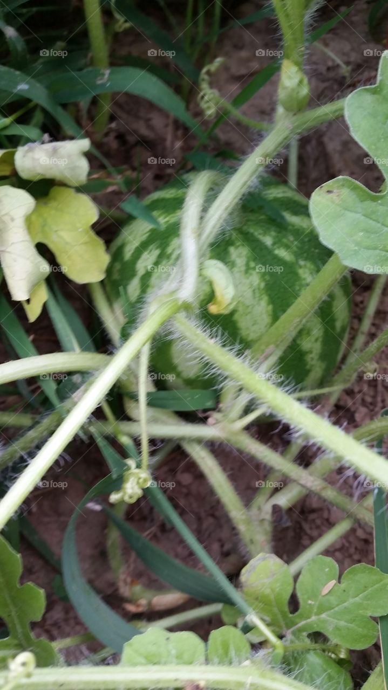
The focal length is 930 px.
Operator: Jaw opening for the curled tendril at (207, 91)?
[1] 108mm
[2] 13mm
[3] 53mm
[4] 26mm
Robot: 2
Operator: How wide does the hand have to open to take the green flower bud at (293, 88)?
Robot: 17mm
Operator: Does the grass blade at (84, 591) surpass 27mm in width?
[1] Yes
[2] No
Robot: 2
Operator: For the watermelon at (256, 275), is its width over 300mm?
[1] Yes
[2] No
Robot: 2
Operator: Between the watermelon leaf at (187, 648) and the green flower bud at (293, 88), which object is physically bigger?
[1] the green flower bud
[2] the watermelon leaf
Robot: 2
